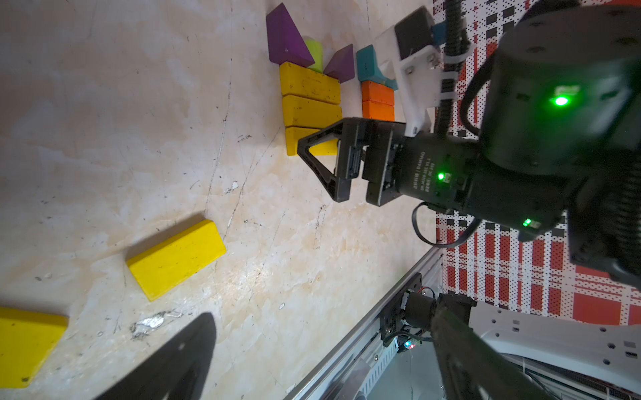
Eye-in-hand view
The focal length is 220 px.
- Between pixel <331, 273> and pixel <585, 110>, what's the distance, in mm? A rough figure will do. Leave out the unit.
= 284
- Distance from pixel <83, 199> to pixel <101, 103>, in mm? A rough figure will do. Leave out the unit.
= 59
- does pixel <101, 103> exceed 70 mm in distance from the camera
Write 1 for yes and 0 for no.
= 1
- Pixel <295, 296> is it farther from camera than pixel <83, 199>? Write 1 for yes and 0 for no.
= 1
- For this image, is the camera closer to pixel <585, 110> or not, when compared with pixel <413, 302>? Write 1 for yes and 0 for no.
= 1
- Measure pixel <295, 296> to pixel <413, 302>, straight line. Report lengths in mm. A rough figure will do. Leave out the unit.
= 299
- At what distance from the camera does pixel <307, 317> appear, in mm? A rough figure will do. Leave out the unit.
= 290
